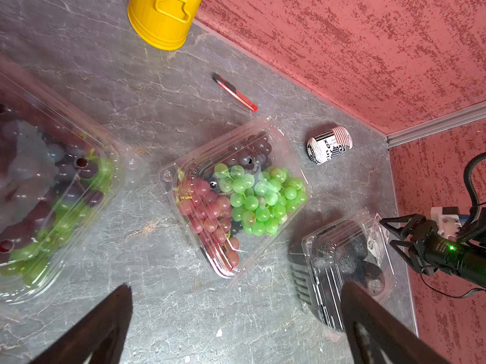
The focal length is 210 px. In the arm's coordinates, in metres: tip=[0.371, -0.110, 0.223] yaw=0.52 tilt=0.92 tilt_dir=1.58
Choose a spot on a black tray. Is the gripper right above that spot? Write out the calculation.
Black tray: pixel (348, 264)
Going straight down, the gripper lands at: (146, 262)
Offset right in the picture ≈ 0.311 m
Offset up in the picture ≈ -0.012 m
Picture right, in the arm's axes = (cos(yaw), sin(yaw)) = (cos(0.52), sin(0.52)) = (0.868, 0.497)
Picture up, in the arm's axes = (-sin(yaw), cos(yaw)) = (-0.497, 0.868)
Move = offset right × picture right + offset up × picture up = 0.311 × (0.868, 0.497) + (-0.012) × (-0.497, 0.868) = (0.276, 0.144) m
New position = tip + move = (0.371, -0.110) + (0.276, 0.144) = (0.647, 0.034) m
Distance to move = √(0.276² + 0.144²) = 0.311 m
Lined up (within 0.02 m)? 0.311 ≥ 0.02, so no
